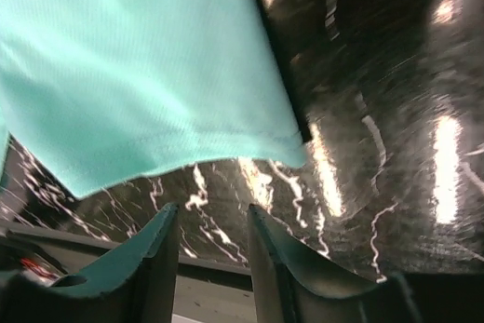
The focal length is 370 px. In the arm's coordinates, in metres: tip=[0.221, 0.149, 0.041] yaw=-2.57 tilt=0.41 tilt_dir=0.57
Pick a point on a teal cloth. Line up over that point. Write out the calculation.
Teal cloth: at (116, 53)
Where the gripper would land: (237, 163)
Offset right in the picture ≈ -0.054 m
Offset up in the picture ≈ 0.044 m
Picture right, in the arm's axes = (cos(yaw), sin(yaw)) = (cos(-2.57), sin(-2.57)) = (-0.841, -0.541)
Picture up, in the arm's axes = (-sin(yaw), cos(yaw)) = (0.541, -0.841)
Move = offset right * picture right + offset up * picture up = -0.054 * (-0.841, -0.541) + 0.044 * (0.541, -0.841) = (0.069, -0.008) m
Goal = tip + move = (0.221, 0.149) + (0.069, -0.008) = (0.290, 0.141) m
Length of the move = sqrt(0.069^2 + (-0.008)^2) = 0.069 m
Lined up before moving (within 0.02 m)? 0.069 >= 0.02, so no
